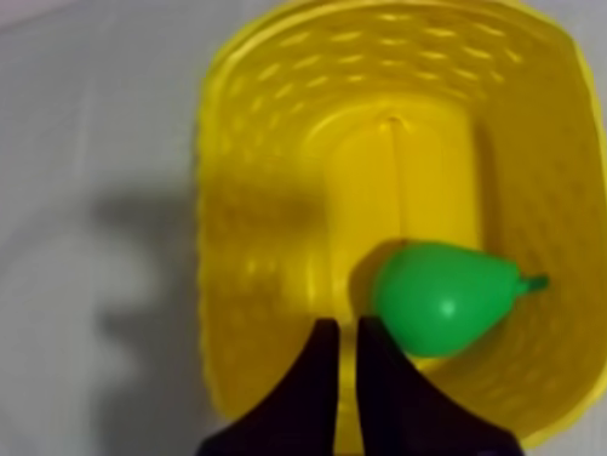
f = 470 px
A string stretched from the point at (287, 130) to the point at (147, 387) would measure 20.9 cm.
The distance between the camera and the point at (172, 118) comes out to 34.4 cm.
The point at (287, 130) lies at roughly 30.0 cm from the camera.
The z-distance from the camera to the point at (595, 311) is 18.5 cm.
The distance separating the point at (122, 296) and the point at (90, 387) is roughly 8.0 cm.
